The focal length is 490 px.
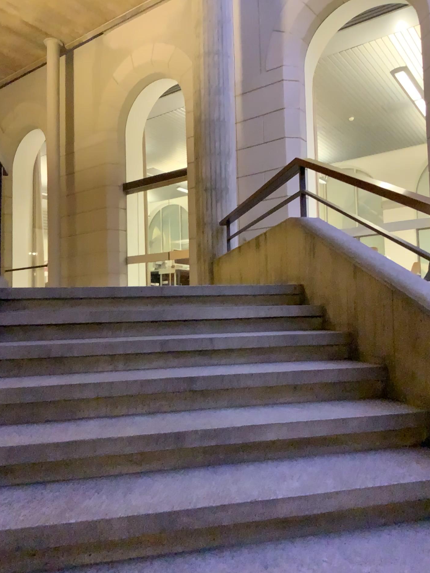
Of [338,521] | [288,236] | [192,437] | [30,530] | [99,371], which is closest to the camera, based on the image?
[30,530]

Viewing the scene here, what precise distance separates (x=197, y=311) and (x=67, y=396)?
1.12 meters

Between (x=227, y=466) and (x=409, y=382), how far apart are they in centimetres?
95

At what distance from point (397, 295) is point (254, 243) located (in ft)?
7.34

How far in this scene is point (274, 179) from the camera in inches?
161

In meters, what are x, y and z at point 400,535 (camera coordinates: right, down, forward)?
(0.60, 0.80, 1.58)

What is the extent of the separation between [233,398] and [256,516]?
70 cm

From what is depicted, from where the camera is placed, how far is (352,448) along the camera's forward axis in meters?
1.96

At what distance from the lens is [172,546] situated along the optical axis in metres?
1.51

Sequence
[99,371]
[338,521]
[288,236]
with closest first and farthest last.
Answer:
[338,521] → [99,371] → [288,236]

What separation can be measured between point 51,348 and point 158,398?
0.59 metres

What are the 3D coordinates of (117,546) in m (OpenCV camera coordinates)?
(-0.29, 0.79, 1.48)

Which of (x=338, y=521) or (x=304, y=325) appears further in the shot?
(x=304, y=325)

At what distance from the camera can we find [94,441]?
5.79 ft

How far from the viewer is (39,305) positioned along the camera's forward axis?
112 inches

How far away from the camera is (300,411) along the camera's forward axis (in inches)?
78.5

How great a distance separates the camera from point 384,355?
94.8 inches

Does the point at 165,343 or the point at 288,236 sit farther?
the point at 288,236

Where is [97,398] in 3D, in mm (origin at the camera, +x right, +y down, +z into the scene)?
(-511, 485, 2113)

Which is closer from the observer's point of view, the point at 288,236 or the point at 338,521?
the point at 338,521

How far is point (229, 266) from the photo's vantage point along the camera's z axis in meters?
4.84

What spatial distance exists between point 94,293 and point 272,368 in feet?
4.44

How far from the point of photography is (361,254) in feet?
8.81
